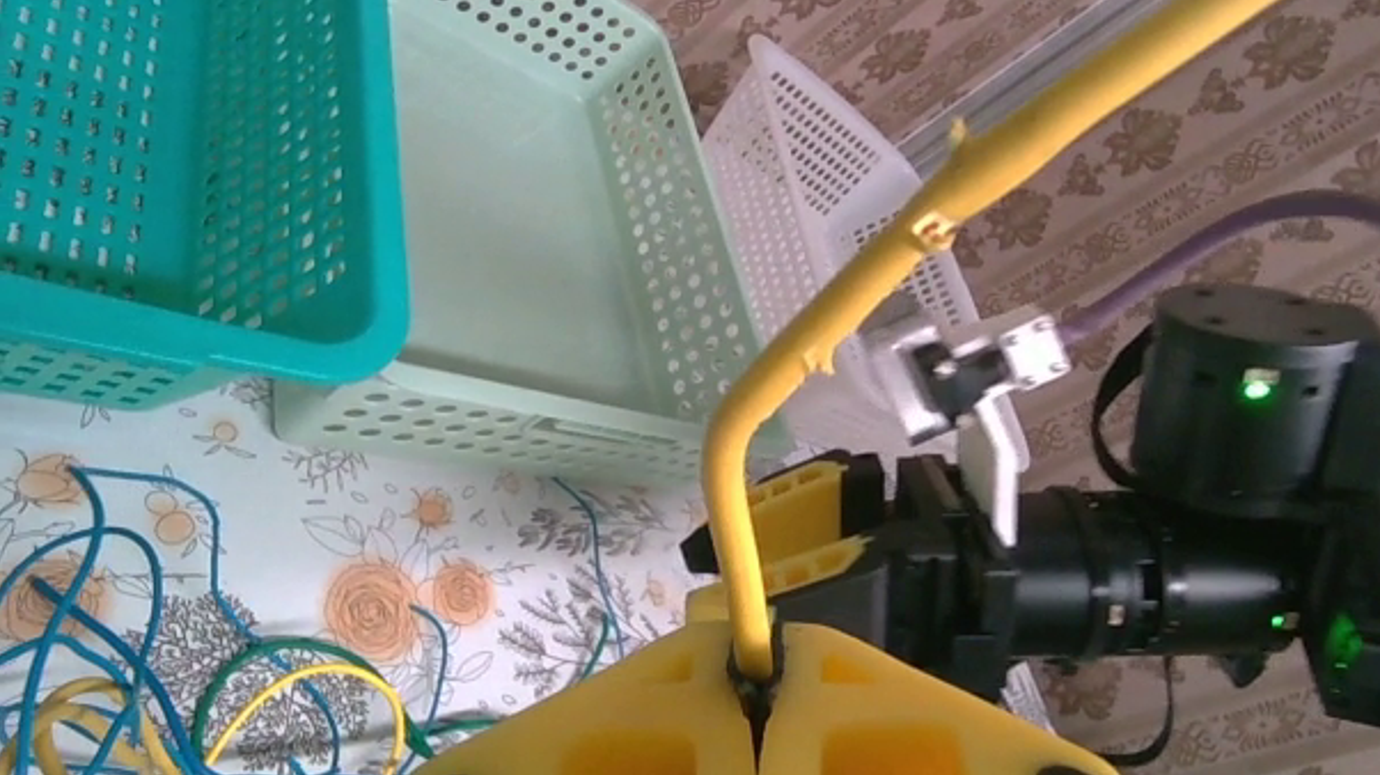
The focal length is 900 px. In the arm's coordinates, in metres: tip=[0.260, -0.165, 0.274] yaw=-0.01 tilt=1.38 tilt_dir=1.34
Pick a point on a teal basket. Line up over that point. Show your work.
Teal basket: at (198, 154)
Spot straight below the gripper: below the image
Gap right in the image ≈ -0.082 m
Gap up in the image ≈ 0.287 m
Image right, in the arm's axes = (cos(yaw), sin(yaw)) = (cos(-0.01), sin(-0.01)) = (1.000, -0.010)
Image up, in the arm's axes = (-sin(yaw), cos(yaw)) = (0.010, 1.000)
Move = gap right × image right + gap up × image up = -0.082 × (1.000, -0.010) + 0.287 × (0.010, 1.000) = (-0.079, 0.288) m
New position = tip + move = (0.260, -0.165) + (-0.079, 0.288) = (0.181, 0.123) m
Distance to move = √((-0.079)² + 0.288²) = 0.299 m
Lined up already (within 0.02 m)? 0.299 ≥ 0.02, so no
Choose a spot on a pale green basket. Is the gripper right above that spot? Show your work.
Pale green basket: at (581, 331)
Spot straight below the gripper: below the image
Gap right in the image ≈ 0.127 m
Gap up in the image ≈ 0.349 m
Image right, in the arm's axes = (cos(yaw), sin(yaw)) = (cos(-0.01), sin(-0.01)) = (1.000, -0.010)
Image up, in the arm's axes = (-sin(yaw), cos(yaw)) = (0.010, 1.000)
Move = gap right × image right + gap up × image up = 0.127 × (1.000, -0.010) + 0.349 × (0.010, 1.000) = (0.130, 0.348) m
New position = tip + move = (0.260, -0.165) + (0.130, 0.348) = (0.390, 0.183) m
Distance to move = √(0.130² + 0.348²) = 0.371 m
Lined up (within 0.02 m)? 0.371 ≥ 0.02, so no
